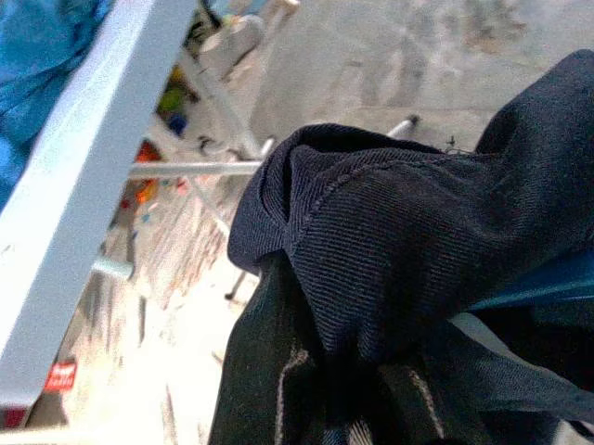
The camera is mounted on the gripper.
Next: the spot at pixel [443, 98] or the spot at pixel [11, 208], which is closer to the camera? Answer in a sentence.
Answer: Pretty sure it's the spot at pixel [11, 208].
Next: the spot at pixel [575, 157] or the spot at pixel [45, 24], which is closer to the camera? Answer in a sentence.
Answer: Pretty sure it's the spot at pixel [575, 157].
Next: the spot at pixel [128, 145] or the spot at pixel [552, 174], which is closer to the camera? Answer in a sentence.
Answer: Pretty sure it's the spot at pixel [552, 174].
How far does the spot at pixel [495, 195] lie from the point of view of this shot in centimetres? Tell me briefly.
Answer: Approximately 7.7 centimetres.
